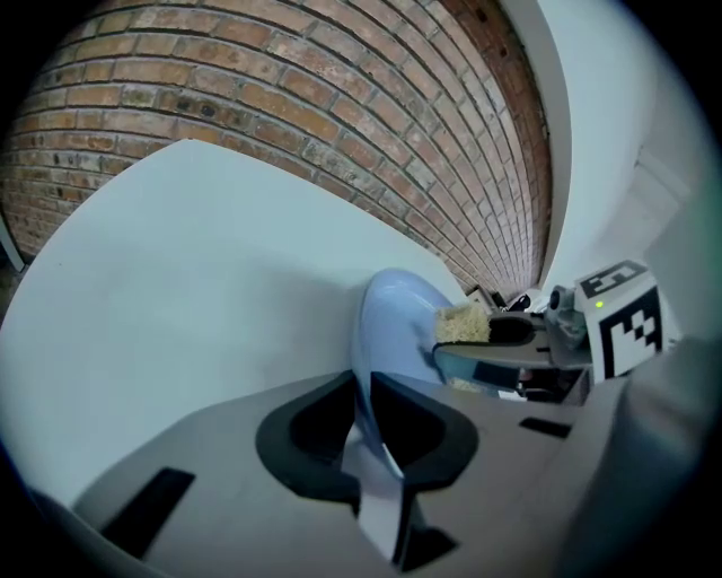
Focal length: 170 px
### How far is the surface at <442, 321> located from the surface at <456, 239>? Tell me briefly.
Somewhere around 73.0 cm.

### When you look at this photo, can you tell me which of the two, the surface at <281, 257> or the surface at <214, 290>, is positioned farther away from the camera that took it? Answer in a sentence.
The surface at <281, 257> is the more distant one.

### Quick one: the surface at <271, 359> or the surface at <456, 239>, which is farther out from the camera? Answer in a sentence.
The surface at <456, 239> is farther.

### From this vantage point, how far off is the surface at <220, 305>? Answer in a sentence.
It's about 9.4 cm away.

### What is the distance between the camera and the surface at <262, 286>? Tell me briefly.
Around 12.5 cm.

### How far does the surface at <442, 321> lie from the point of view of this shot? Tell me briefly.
Estimated at 15.7 cm.

